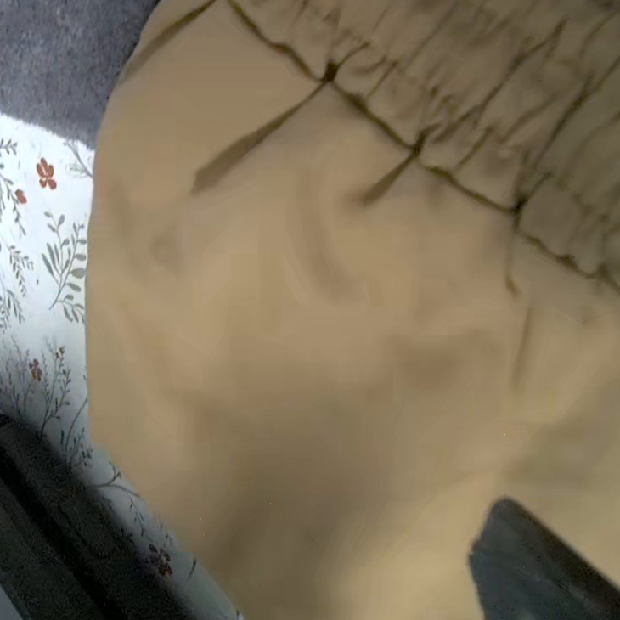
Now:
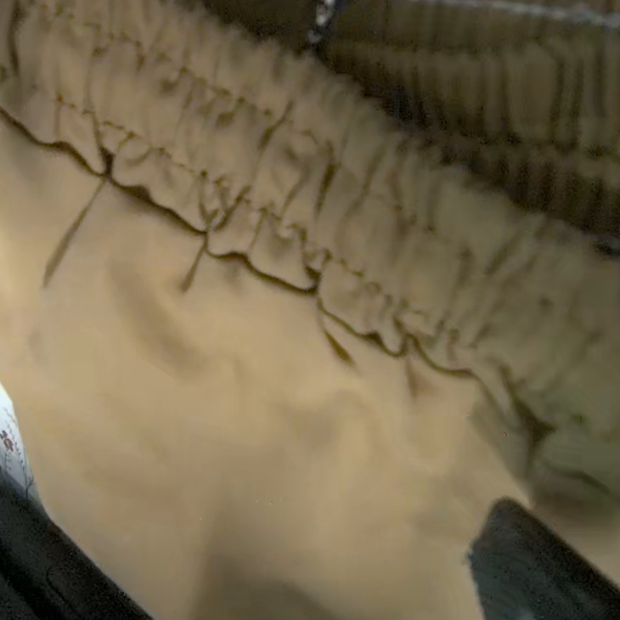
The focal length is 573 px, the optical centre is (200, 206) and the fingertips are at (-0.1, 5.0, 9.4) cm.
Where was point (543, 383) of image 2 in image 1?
out of view
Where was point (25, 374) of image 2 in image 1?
[132, 280]
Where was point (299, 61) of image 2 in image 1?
out of view
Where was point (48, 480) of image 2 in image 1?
[112, 397]
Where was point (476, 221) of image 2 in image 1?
out of view
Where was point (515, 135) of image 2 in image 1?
out of view
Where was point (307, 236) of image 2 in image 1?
[529, 158]
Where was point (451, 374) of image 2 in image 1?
out of view
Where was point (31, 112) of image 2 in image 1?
[268, 11]
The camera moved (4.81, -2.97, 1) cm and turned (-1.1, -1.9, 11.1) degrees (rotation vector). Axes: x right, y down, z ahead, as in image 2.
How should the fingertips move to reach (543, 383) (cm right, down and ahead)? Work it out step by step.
In image 1: out of view, so can't triangulate
Estimated depth ≈ 8.4 cm
Right of the camera ≈ 5.0 cm
Down from the camera ≈ 2.4 cm
Offset = (right, down, depth) - fingertips = (5.0, 2.4, 8.4) - (-0.1, 5.0, 9.4) = (5.1, -2.6, -1.0) cm
Between the fingers? no
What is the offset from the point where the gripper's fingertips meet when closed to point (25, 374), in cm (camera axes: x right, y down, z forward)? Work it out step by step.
In image 1: (132, 280)
Lens distortion: small
Without the rotation = (132, 280) rotated by (1.1, 1.9, -11.1) degrees = (166, 279)
Shift in x = 166 - 25 = 141 px
Pixels from centre = 166 - 200 = -34 px
Depth = (focal length × move right - pixels from centre × move ahead) / shift = (573 × 4.81 - (-34) × 1) / 141 = (2756.13 - (-34)) / 141 = 2790.13 / 141 = 19.8 cm
Right of the camera ≈ -6.0 cm
Down from the camera ≈ 5.4 cm
Offset = (right, down, depth) - fingertips = (-6.0, 5.4, 19.8) - (-0.1, 5.0, 9.4) = (-5.9, 0.4, 10.4) cm
Between the fingers? no
